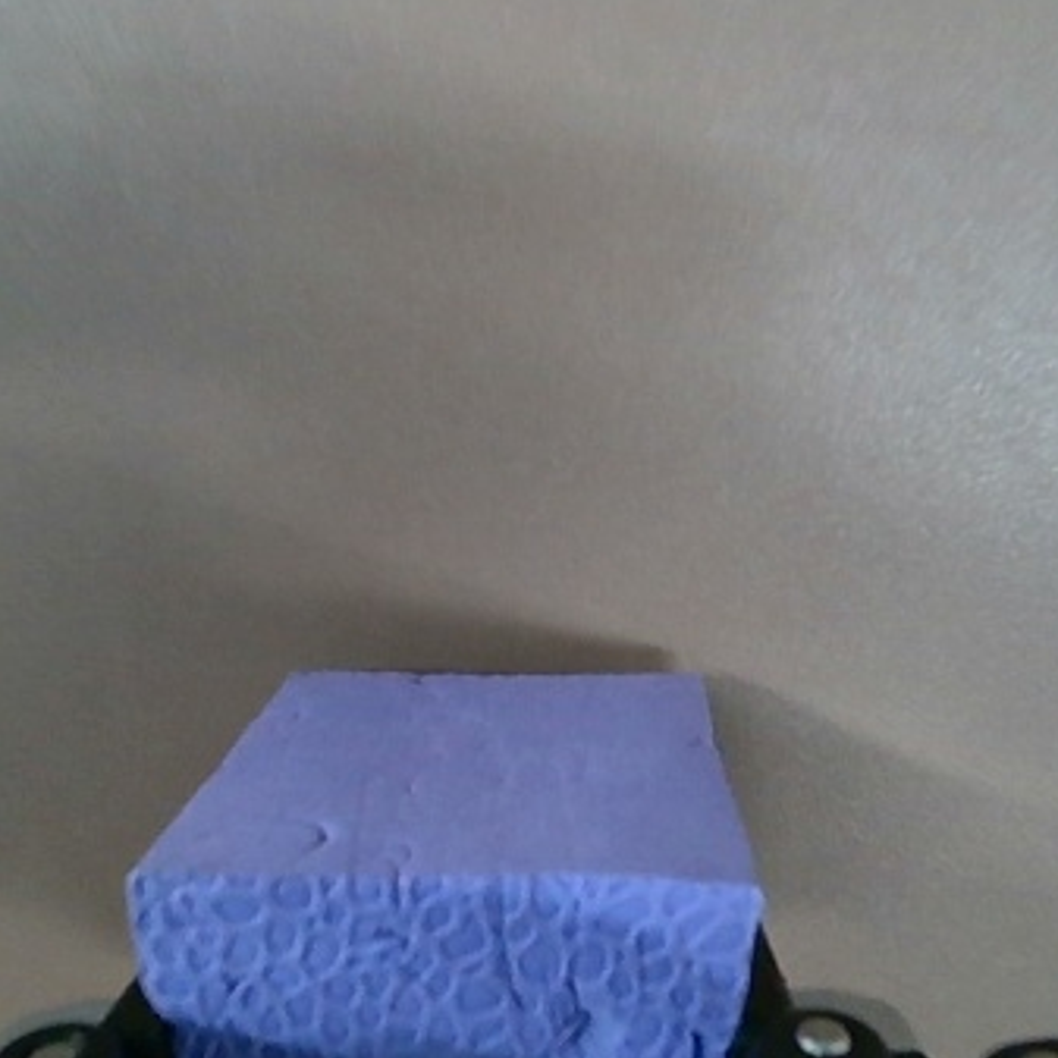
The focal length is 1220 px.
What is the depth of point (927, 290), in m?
0.17
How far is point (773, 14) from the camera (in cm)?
16.3
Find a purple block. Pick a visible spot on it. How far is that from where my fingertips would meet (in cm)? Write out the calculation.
Where the fingertips would meet: at (477, 918), depth ≈ 16.4 cm
Purple block: at (447, 918), depth ≈ 11.2 cm
Forward = object depth - fingertip depth = 11.2 - 16.4 = -5.2 cm
Right of the fingertips ≈ 0.1 cm
Down from the fingertips ≈ -1.9 cm
Straight-line distance = √(forward² + right² + down²) = √((-5.2)² + 0.1² + (-1.9)²) = 5.5 cm
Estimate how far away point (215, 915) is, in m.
0.11
